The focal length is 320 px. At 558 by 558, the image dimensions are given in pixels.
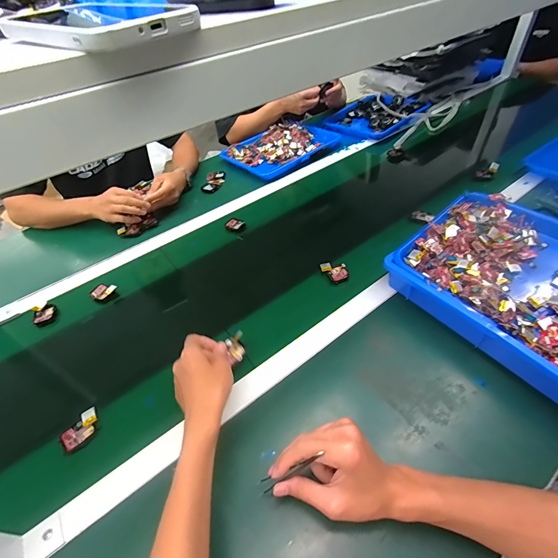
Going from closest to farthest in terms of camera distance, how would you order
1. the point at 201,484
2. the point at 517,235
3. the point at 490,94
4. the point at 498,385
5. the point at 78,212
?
the point at 201,484, the point at 498,385, the point at 517,235, the point at 78,212, the point at 490,94

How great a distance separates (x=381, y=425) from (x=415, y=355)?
0.14m

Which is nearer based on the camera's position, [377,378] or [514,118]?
[377,378]

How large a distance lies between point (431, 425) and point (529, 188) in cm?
68.5

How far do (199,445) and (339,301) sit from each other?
1.218 ft

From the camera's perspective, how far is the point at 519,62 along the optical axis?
4.361ft

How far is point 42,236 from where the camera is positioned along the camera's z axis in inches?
32.76

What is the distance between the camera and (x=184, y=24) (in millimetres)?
199

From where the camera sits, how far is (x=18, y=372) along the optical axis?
0.66 m

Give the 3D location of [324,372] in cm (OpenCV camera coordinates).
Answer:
(7.0, 14.2, 47.9)

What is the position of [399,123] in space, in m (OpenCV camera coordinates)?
(0.395, -0.510, 1.037)

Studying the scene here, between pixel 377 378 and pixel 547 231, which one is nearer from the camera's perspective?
pixel 377 378

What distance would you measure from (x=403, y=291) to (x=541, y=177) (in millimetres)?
528

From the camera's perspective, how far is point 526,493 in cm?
32.9

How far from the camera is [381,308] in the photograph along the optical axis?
1.818 feet

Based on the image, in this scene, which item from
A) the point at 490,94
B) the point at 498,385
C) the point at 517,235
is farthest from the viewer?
the point at 490,94

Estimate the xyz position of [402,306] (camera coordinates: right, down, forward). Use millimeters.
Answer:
(214, 48, 549)

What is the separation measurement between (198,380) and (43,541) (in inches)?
9.73

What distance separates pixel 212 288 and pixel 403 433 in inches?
29.82

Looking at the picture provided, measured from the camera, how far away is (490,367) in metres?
0.47

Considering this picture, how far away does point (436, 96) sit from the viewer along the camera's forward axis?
3.816ft

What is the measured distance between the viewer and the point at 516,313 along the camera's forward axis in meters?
0.47

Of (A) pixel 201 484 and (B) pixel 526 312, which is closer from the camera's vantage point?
(A) pixel 201 484
